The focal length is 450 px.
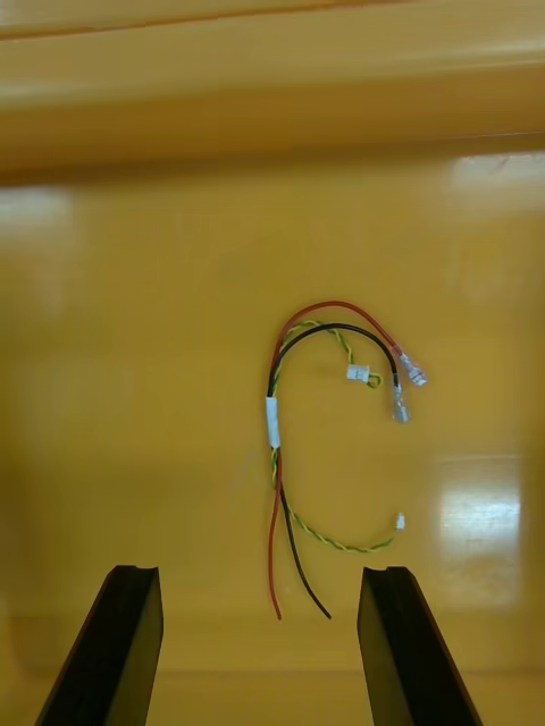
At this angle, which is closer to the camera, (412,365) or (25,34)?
(25,34)

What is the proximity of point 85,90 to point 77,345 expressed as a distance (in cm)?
11.3

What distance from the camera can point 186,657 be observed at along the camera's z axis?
0.819ft

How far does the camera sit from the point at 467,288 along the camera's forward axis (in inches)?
7.15

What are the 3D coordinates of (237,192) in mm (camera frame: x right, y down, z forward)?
(-10, -66, 173)

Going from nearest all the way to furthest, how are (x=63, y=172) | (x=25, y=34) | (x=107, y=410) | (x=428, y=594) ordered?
(x=25, y=34) < (x=63, y=172) < (x=107, y=410) < (x=428, y=594)

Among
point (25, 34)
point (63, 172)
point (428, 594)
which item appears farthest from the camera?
point (428, 594)

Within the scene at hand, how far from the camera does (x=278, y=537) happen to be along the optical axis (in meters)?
0.222

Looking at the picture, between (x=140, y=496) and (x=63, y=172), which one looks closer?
(x=63, y=172)

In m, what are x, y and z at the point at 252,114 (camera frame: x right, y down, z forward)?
(-0.003, -0.070, 0.124)

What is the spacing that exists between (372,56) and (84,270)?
0.437 ft

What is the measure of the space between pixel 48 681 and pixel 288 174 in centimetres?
30.5

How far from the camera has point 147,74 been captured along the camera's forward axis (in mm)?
105

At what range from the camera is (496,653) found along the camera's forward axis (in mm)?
241

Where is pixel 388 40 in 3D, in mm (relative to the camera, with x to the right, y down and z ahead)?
(29, -74, 101)

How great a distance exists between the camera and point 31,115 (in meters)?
0.114

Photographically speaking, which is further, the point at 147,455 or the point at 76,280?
the point at 147,455

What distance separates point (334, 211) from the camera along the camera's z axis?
17.4 cm

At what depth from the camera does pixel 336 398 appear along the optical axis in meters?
0.198

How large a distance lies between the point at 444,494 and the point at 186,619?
0.498 feet

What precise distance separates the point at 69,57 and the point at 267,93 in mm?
47

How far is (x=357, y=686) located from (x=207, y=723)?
0.084 m

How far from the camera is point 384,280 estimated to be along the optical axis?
0.182 metres
